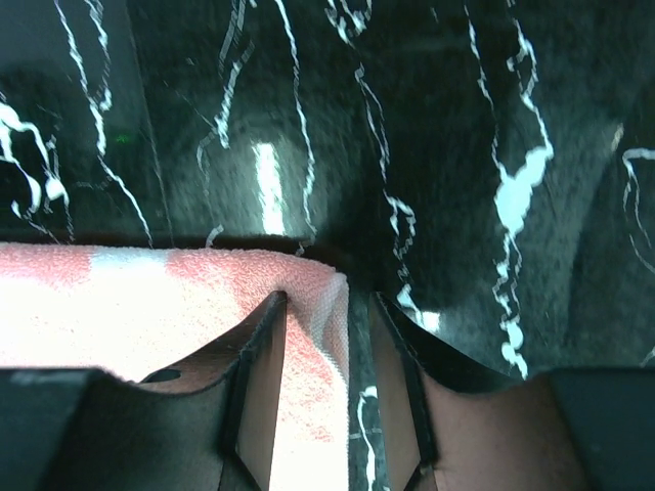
gripper lateral delta to the towel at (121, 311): Left 3in.
